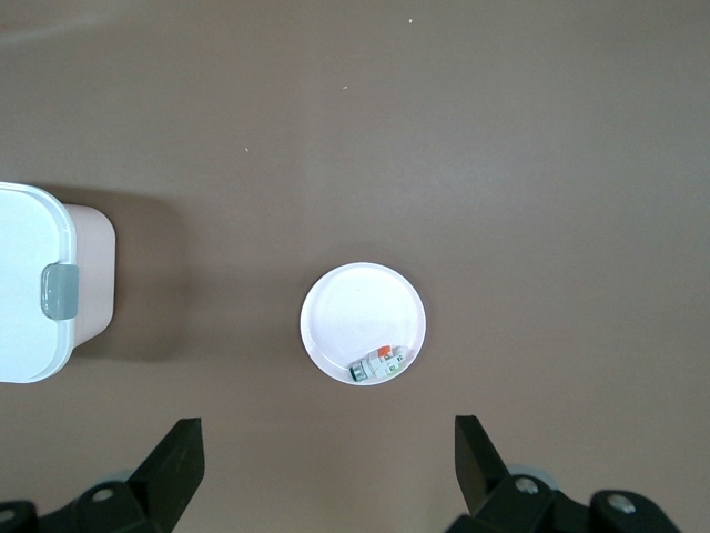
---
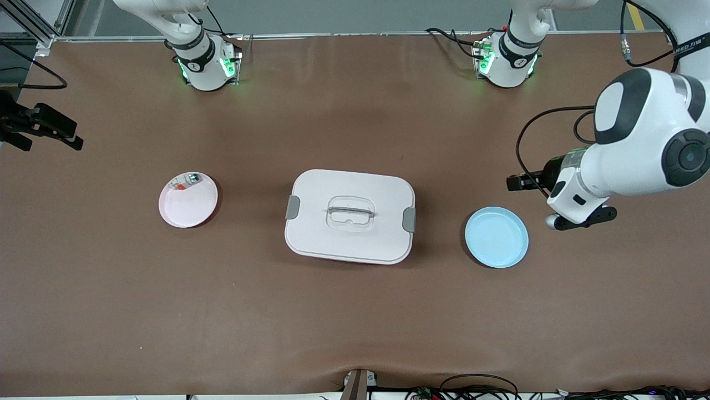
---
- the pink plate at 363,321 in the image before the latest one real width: 185 mm
